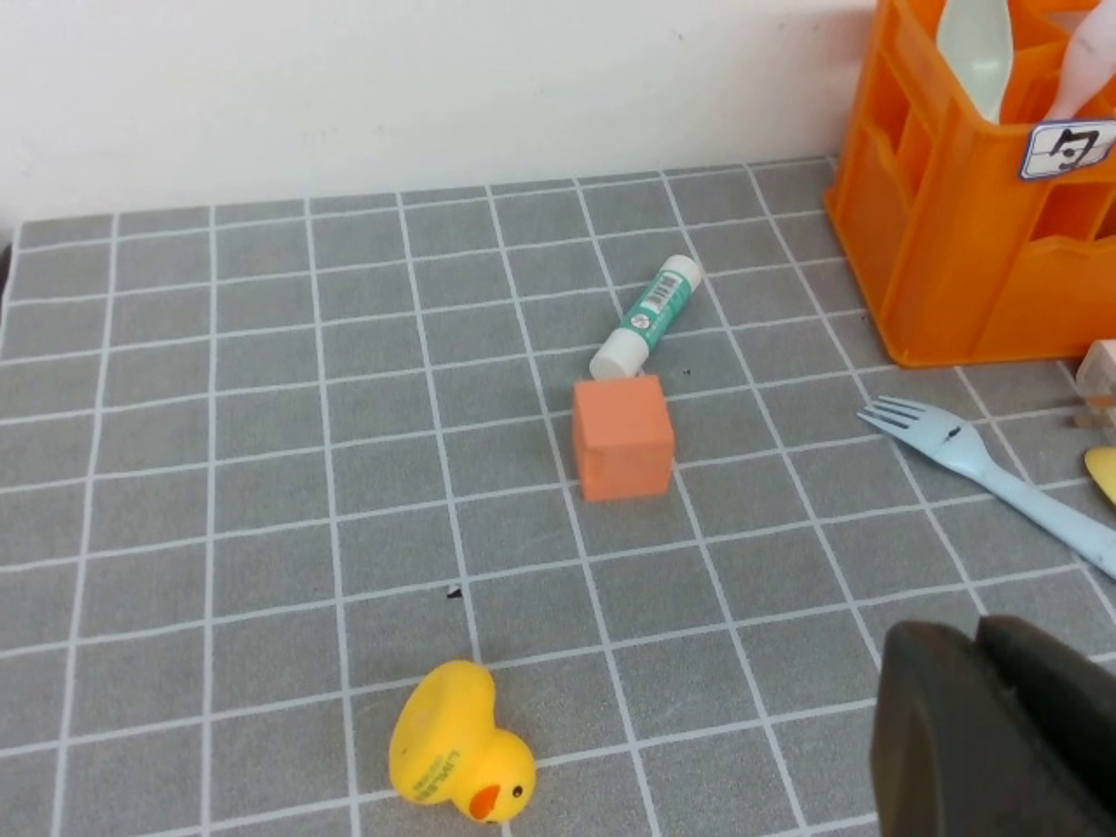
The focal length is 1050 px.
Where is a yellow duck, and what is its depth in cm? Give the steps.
Position in the image: (455, 740)
Endpoints: (398, 719), (533, 759)
Size in the image = sqrt((533 - 398)^2 + (759 - 719)^2) = 141 px
True size ≈ 4.8 cm
Distance = focal length * true size / size in the image = 1050 * 4.8 / 141 = 35.7 cm
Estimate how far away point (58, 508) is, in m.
0.448
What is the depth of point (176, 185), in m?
0.582
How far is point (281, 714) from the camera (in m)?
0.386
